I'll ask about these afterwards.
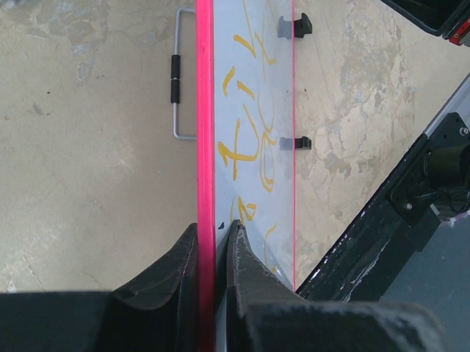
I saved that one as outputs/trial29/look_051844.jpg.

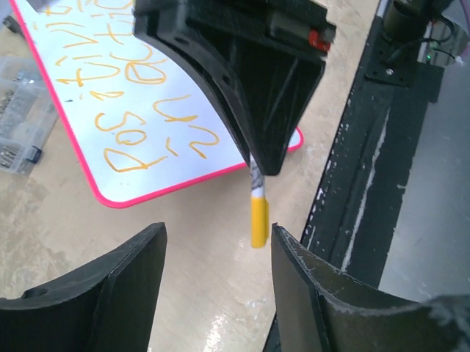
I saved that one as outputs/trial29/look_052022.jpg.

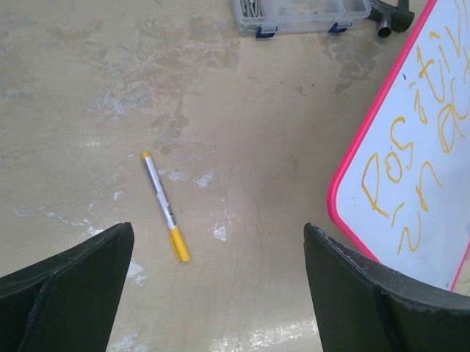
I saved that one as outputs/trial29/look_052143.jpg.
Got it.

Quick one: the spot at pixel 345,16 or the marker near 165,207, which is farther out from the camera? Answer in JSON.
{"result": "spot at pixel 345,16"}

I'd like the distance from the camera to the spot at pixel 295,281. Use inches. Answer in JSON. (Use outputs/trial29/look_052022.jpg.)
{"result_in": 3.4}

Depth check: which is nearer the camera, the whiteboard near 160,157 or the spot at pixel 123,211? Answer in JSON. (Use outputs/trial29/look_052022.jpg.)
{"result": "whiteboard near 160,157"}

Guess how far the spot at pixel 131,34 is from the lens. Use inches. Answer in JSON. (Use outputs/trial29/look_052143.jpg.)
{"result_in": 16.8}

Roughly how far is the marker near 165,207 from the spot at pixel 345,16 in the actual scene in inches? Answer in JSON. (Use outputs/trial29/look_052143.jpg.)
{"result_in": 14.8}

